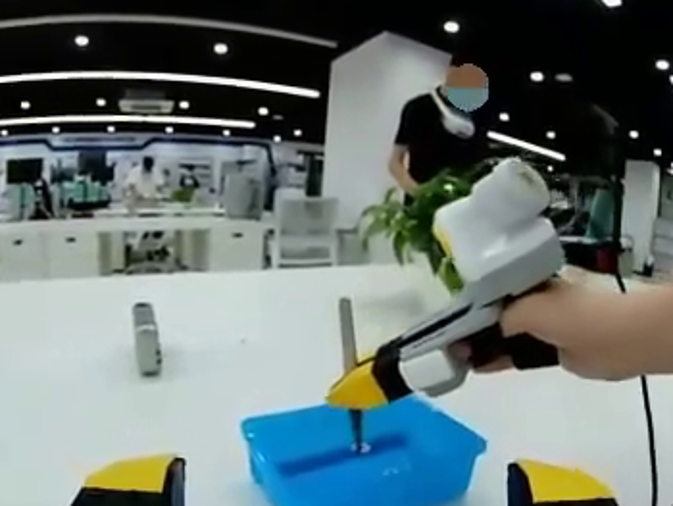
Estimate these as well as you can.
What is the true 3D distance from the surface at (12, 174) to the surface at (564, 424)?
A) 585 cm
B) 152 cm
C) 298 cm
A
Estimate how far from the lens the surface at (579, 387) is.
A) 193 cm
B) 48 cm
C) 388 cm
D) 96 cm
B
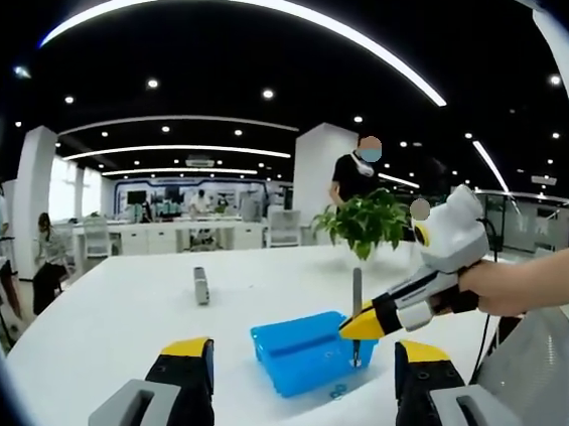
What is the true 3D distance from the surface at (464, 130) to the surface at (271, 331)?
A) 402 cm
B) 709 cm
A
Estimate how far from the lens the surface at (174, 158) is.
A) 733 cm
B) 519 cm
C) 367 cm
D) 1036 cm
B
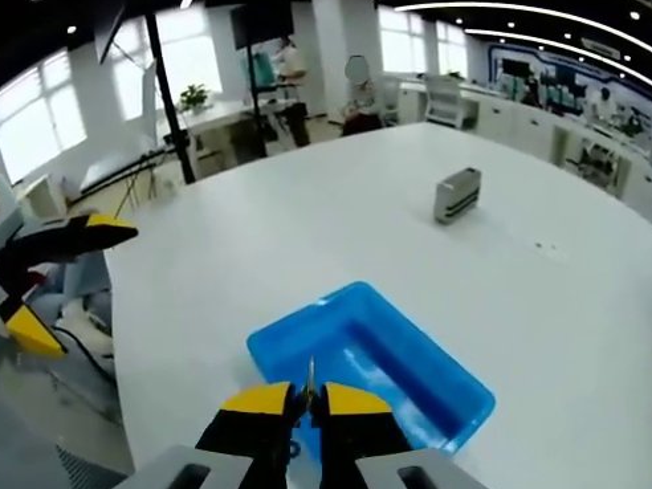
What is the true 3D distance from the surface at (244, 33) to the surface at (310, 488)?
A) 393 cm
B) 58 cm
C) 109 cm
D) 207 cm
D
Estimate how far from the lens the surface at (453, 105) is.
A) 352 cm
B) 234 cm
B
